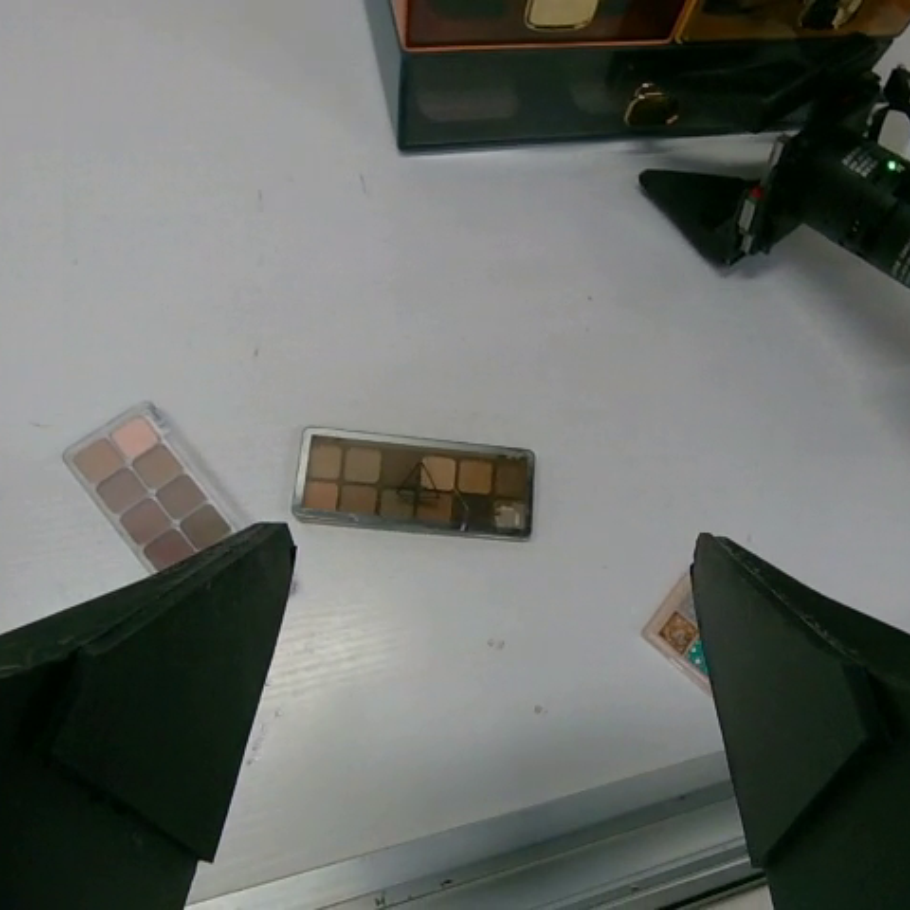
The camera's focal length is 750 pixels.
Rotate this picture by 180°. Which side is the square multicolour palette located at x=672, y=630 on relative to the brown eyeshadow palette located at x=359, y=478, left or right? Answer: Left.
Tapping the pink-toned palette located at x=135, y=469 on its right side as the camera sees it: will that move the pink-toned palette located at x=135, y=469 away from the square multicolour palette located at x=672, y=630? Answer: Yes.
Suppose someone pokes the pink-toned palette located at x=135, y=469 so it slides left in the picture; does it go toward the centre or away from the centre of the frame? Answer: Away from the centre.
